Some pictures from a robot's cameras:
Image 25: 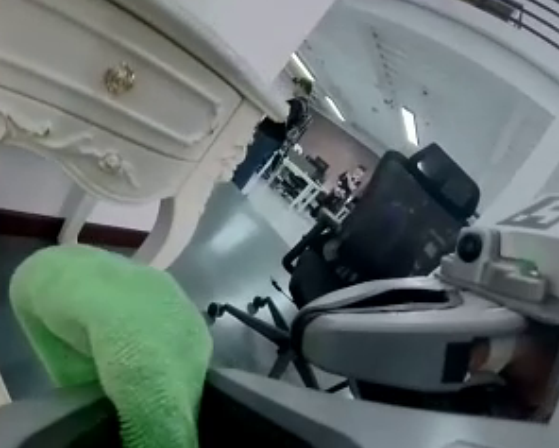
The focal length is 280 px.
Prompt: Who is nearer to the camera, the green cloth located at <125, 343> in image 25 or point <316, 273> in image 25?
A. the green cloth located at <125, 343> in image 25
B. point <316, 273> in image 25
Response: A

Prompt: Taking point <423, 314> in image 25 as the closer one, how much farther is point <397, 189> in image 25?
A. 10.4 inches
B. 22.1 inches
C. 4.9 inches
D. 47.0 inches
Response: D

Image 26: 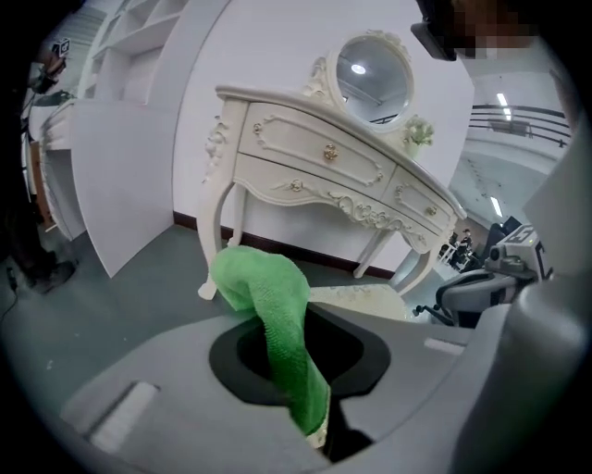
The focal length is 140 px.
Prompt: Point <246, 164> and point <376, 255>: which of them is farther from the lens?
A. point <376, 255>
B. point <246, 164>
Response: A

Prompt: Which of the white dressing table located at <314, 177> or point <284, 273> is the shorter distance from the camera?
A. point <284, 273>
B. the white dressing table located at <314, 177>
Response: A

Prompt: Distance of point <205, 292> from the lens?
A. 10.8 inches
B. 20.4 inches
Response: B

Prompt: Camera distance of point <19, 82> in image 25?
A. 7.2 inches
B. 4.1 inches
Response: A

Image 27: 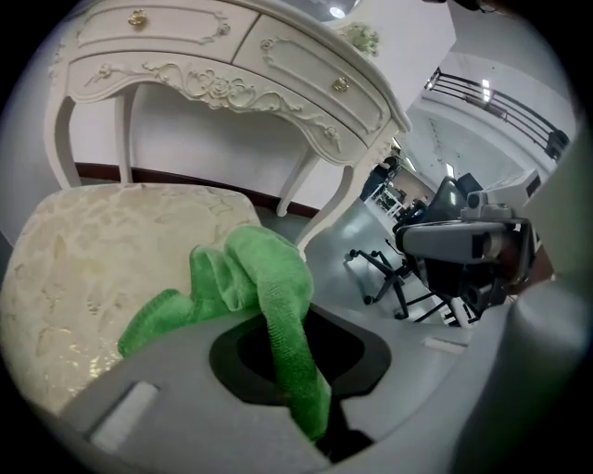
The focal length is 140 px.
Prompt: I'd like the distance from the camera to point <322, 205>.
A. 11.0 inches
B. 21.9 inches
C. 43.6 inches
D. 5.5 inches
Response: C

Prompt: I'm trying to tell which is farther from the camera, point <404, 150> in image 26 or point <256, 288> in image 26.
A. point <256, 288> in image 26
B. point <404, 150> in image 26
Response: B

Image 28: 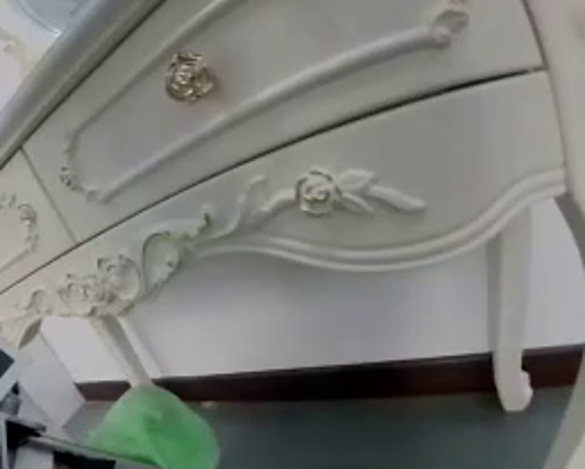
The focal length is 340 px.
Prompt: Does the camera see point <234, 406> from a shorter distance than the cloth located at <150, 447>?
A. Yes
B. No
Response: B

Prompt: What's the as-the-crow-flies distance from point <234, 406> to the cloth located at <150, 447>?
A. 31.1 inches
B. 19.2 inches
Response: A

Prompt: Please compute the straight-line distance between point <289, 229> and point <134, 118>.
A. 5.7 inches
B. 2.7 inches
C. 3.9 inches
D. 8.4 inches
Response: A

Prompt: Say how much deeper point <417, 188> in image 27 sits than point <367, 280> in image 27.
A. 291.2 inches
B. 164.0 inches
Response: B

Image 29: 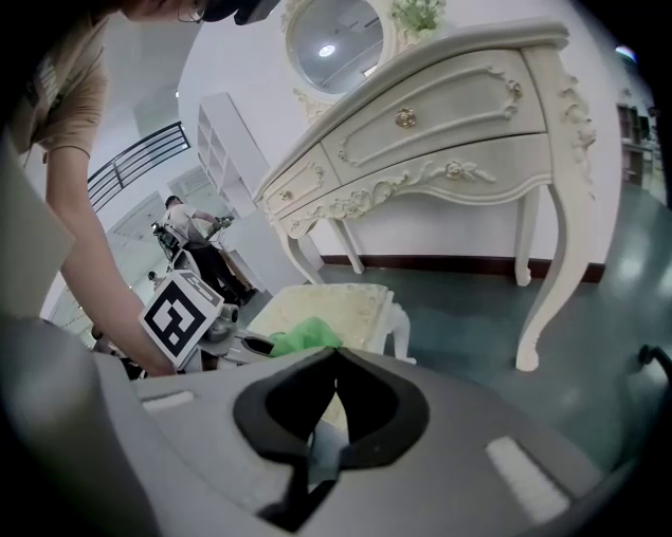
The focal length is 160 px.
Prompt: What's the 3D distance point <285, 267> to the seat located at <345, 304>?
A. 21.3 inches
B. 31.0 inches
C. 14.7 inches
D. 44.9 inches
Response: D

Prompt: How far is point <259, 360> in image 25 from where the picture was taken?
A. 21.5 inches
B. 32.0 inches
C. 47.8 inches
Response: C

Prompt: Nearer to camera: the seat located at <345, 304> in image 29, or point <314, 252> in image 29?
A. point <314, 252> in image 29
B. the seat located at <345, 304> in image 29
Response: B

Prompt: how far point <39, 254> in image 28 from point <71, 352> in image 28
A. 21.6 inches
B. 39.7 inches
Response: B

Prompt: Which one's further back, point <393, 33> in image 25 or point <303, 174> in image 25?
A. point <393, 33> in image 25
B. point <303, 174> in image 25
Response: B

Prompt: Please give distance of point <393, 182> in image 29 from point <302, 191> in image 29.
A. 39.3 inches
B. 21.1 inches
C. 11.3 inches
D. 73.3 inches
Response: C

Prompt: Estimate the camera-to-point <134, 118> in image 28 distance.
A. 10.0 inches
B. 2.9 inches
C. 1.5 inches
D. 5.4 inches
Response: A

